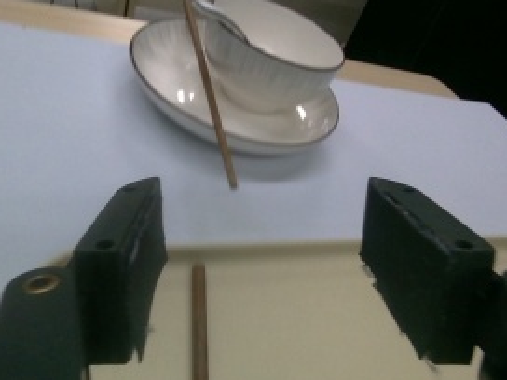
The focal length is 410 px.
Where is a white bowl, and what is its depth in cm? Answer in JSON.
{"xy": [276, 67], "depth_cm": 28.4}
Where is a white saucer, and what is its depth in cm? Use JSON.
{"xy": [291, 125], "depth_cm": 34.3}
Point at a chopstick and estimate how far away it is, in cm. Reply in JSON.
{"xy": [219, 131], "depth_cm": 26.1}
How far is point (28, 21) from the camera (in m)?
0.393
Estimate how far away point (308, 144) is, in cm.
29.7
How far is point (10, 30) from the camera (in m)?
0.333
